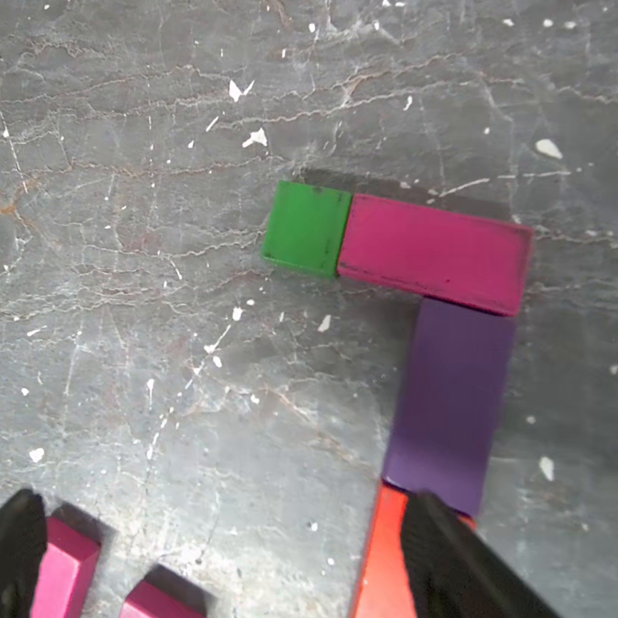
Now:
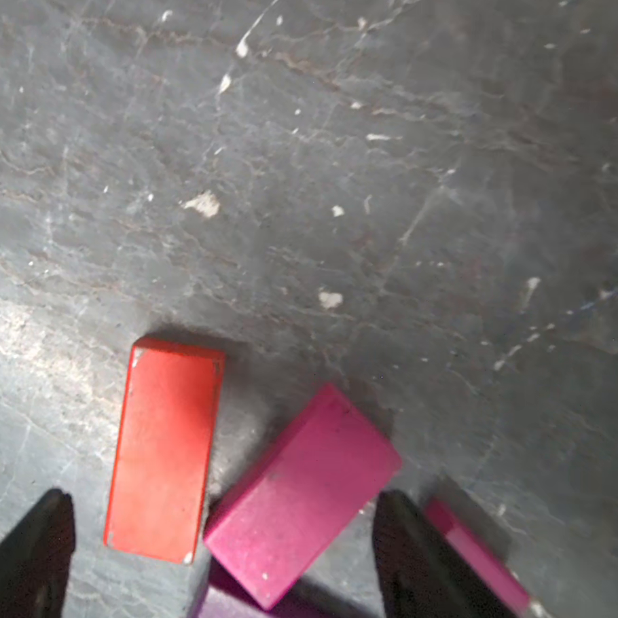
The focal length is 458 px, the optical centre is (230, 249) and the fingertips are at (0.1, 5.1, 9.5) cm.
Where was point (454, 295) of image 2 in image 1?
[107, 416]
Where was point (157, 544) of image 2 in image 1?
out of view
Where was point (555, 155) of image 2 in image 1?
[134, 292]
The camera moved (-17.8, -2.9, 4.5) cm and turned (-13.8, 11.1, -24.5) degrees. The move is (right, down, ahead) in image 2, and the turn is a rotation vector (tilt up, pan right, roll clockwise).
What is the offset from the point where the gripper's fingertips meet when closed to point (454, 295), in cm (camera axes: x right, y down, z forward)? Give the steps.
Match in image 1: (107, 416)
Lens distortion: small
Without the rotation = (107, 416) rotated by (13.8, -11.1, 24.5) degrees = (-24, 224)
Shift in x = -24 - 454 = -478 px
Pixels from centre = -24 - 230 = -254 px
Depth = (focal length * move right - pixels from centre * move ahead) / shift = (458 * (-17.8) - (-254) * 4.5) / (-478) = (-8152.4 - (-1143)) / (-478) = -7009.4 / (-478) = 14.7 cm
Right of the camera = (x - centre x) * depth / focal length = (454 - 230) * 14.7 / 458 = 7.2 cm
Down from the camera = (y - centre y) * depth / focal length = (295 - 249) * 14.7 / 458 = 1.5 cm
From the fingertips = (right, down, depth) - fingertips = (7.2, 1.5, 14.7) - (0.1, 5.1, 9.5) = (7.1, -3.6, 5.2) cm
Is that point where the fingertips would close? no
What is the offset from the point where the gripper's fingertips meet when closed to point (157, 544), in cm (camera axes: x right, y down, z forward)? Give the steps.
Match in image 1: out of view, so can't triangulate
Depth ~ 14.1 cm
Right of the camera ~ -2.2 cm
Down from the camera ~ 8.5 cm
From the fingertips = (right, down, depth) - fingertips = (-2.2, 8.5, 14.1) - (0.1, 5.1, 9.5) = (-2.3, 3.4, 4.6) cm
Is that point where the fingertips would close? no
